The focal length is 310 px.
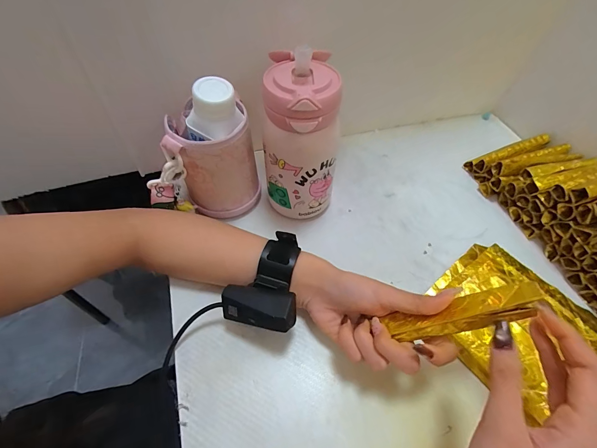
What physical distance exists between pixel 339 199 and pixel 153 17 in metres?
0.28

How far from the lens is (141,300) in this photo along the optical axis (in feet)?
3.97

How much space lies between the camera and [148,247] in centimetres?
31.7

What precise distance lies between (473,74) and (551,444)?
20.70 inches

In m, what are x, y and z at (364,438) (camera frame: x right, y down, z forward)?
(0.056, 0.184, 0.268)

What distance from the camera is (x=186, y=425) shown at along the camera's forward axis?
27.5 centimetres

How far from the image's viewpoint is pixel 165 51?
287 millimetres

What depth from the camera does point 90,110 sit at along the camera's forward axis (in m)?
0.38

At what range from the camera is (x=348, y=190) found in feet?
1.44

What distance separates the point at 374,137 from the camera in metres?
0.51

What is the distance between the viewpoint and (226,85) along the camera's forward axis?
0.30 metres

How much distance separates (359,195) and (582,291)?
0.27 meters

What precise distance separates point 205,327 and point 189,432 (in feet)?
0.30

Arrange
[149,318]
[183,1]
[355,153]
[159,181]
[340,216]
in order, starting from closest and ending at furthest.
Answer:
[183,1], [159,181], [340,216], [355,153], [149,318]

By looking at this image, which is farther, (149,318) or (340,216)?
(149,318)

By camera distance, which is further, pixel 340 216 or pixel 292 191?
pixel 340 216

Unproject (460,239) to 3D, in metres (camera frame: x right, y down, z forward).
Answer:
(0.204, 0.019, 0.396)

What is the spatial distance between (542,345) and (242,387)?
25.3 centimetres

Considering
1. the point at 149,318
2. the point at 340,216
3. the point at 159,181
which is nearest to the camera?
the point at 159,181

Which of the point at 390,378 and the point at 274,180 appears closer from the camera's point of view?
the point at 390,378

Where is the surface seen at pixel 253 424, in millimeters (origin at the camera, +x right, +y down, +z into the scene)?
(-40, 177, 278)

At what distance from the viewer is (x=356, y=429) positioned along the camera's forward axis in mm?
273

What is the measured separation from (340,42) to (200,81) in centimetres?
19.4
